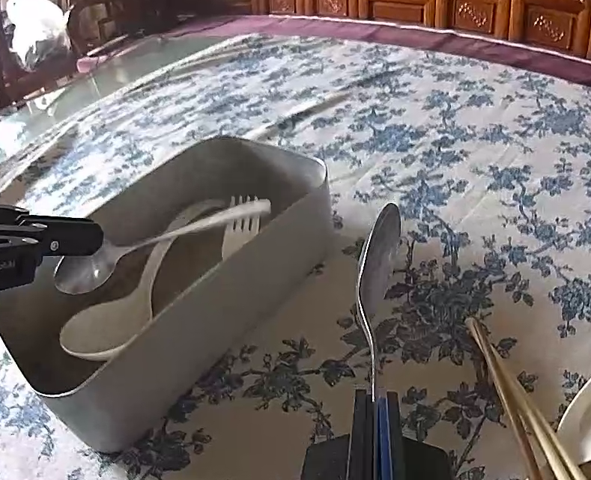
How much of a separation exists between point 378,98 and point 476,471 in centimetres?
41.5

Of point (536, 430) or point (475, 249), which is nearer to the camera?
point (536, 430)

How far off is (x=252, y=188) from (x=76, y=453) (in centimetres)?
21.9

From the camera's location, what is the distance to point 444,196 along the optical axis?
333 mm

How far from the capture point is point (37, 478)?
199mm

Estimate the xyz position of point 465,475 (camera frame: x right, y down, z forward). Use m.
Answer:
(0.072, 0.102, 0.171)

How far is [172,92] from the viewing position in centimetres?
62.3

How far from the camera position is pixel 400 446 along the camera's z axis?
3.54 inches

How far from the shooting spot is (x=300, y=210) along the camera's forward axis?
25.5 cm

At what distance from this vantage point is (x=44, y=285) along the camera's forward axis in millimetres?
265

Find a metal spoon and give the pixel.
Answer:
(137, 248)

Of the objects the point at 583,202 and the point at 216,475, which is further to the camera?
the point at 583,202

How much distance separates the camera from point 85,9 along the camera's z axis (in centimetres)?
154.3

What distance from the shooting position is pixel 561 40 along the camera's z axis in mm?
980

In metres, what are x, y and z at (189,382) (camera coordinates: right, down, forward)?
(-0.057, 0.073, 0.230)

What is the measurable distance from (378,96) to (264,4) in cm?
131.5

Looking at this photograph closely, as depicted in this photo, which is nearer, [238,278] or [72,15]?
[238,278]

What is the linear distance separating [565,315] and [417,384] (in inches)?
3.92
